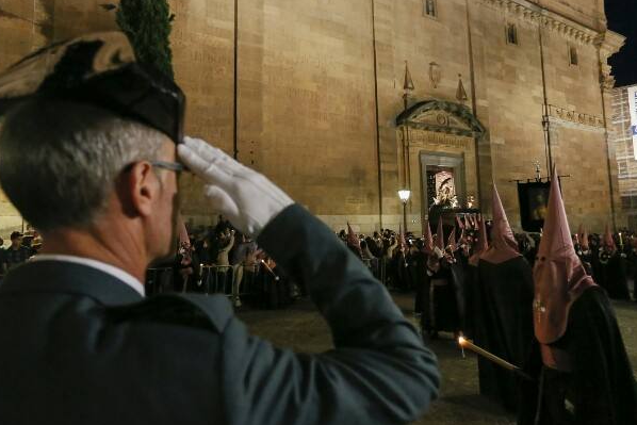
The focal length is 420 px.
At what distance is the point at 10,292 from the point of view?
86 cm

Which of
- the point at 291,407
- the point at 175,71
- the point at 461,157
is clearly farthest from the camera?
the point at 461,157

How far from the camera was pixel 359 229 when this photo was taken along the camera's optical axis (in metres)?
16.9

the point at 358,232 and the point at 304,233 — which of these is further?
the point at 358,232

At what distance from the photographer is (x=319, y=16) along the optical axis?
16.8m

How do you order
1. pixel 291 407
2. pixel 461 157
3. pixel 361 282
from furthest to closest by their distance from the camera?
pixel 461 157, pixel 361 282, pixel 291 407

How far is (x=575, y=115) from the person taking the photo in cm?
2544

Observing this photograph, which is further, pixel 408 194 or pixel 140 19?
pixel 408 194

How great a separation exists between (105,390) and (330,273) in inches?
19.4

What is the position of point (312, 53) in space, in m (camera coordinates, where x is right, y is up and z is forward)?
(-0.23, 6.31, 16.48)

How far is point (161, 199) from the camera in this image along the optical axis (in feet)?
3.40

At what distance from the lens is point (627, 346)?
7400mm

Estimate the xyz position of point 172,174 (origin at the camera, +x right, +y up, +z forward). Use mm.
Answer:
(-374, 99, 1075)

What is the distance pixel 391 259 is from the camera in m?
14.7

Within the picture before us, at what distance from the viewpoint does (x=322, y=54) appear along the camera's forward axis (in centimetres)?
1669

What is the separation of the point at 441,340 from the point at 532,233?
1235 centimetres

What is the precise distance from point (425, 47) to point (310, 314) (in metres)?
15.1

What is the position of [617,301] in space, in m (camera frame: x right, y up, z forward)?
(8.60, -2.56, 12.31)

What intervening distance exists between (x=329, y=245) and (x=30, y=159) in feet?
2.30

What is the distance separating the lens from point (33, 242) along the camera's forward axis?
10224 millimetres

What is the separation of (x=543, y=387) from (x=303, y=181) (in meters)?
13.1

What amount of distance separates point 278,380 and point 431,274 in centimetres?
789

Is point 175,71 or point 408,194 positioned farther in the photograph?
point 408,194
